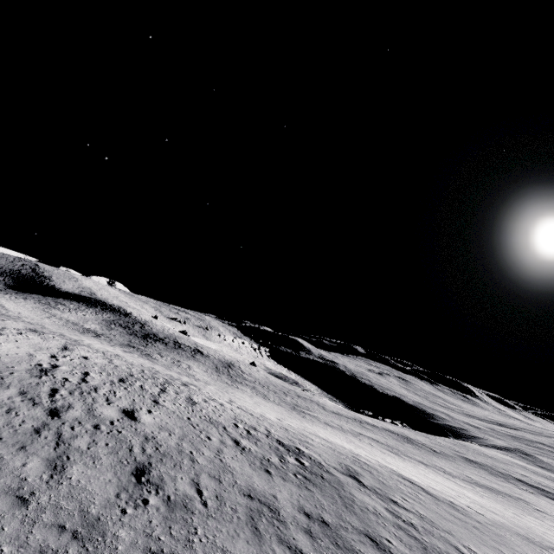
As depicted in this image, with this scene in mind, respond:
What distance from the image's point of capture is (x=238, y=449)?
13.7 meters

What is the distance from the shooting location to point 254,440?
15.8m

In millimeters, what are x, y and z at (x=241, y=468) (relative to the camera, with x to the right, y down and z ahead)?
(-1506, 8236, 11898)

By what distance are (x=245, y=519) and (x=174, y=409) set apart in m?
8.96

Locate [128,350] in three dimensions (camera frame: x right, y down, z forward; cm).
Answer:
(-2504, 1234, 4672)

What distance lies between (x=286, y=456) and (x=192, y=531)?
8.23 meters

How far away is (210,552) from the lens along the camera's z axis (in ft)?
23.9

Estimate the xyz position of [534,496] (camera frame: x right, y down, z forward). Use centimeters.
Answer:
(3216, 2740, 3459)

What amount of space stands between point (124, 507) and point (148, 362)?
112ft

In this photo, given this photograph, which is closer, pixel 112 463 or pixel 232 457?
pixel 112 463

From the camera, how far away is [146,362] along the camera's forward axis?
37.1 m

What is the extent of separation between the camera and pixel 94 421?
11.8m

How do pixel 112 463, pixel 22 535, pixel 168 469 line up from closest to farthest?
pixel 22 535 < pixel 112 463 < pixel 168 469

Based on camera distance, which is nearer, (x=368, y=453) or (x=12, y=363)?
(x=12, y=363)

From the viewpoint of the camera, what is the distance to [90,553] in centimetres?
625

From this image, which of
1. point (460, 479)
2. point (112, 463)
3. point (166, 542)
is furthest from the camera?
point (460, 479)

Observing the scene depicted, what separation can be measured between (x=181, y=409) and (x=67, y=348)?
459 inches

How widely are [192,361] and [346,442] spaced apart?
38.0 meters

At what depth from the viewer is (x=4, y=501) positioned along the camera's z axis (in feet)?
22.4

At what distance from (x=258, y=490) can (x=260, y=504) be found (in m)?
0.81

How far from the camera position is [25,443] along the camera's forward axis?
909 centimetres

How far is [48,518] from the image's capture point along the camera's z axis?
6.75m

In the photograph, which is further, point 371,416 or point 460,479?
point 371,416
